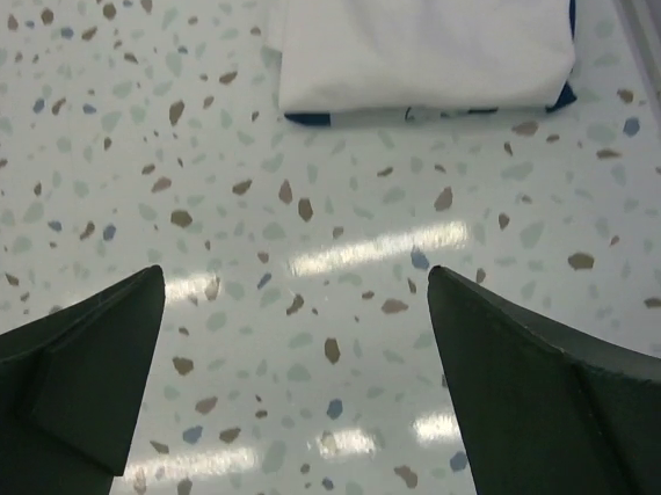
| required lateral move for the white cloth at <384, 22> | right |
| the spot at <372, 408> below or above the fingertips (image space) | below |
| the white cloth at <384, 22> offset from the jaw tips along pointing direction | 26.7 cm |
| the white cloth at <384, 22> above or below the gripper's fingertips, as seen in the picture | above |
